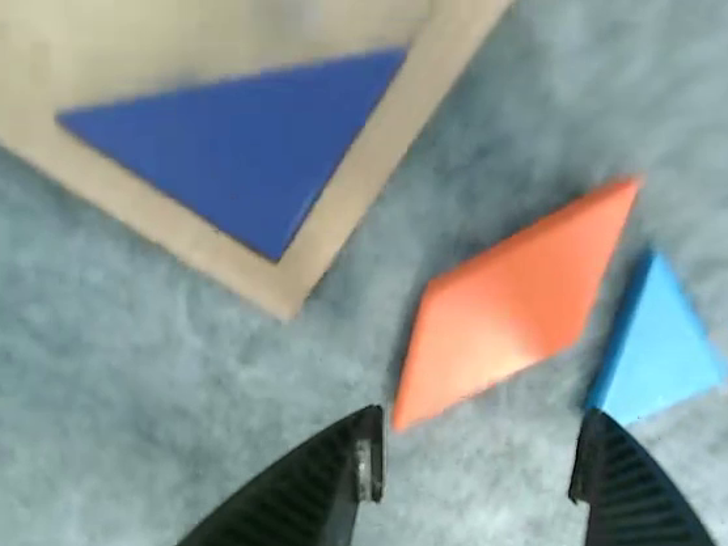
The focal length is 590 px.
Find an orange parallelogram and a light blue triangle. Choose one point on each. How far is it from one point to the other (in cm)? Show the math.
Orange parallelogram: pixel (511, 307), depth ~ 12.3 cm
Light blue triangle: pixel (656, 345), depth ~ 12.7 cm
Difference across the image ~ 3.3 cm
Depth difference = 12.7 - 12.3 = 0.4 cm
Total distance = sqrt(difference across the image**2 + depth difference**2) = sqrt(3.3**2 + 0.4**2) = 3.3 cm
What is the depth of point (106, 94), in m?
0.114
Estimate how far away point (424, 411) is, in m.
0.134
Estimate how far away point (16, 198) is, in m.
0.126
